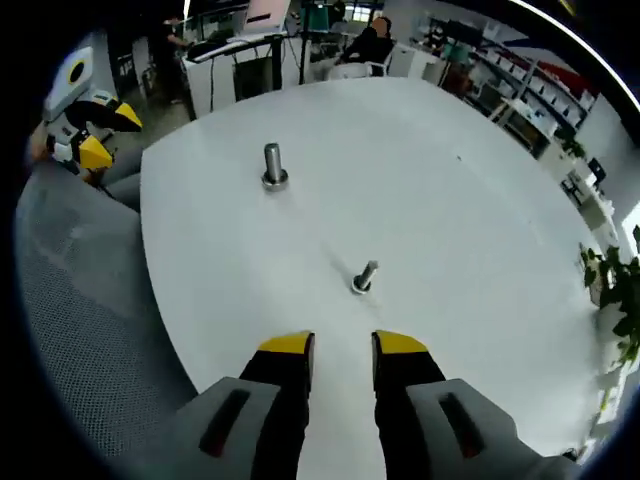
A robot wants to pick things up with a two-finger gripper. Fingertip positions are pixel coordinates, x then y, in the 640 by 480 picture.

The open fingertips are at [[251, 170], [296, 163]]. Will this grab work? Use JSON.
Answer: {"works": true}

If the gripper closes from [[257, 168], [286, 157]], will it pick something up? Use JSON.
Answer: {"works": true}

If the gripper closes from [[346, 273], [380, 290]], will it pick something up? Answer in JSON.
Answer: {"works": true}

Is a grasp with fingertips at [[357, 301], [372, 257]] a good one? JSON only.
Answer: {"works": true}

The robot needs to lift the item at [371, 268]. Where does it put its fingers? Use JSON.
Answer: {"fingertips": [[356, 304], [371, 254]]}

